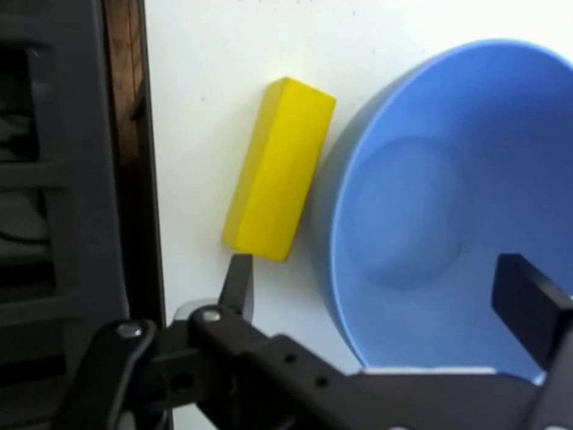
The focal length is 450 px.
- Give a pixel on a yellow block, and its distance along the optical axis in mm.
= column 285, row 171, 205 millimetres
